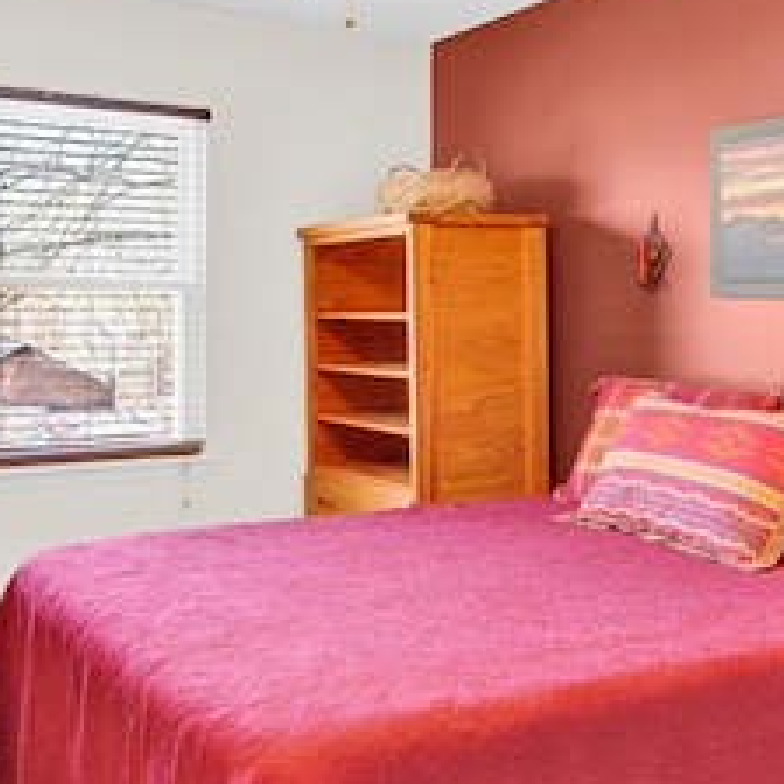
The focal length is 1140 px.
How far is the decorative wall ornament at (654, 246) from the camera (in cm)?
376.4
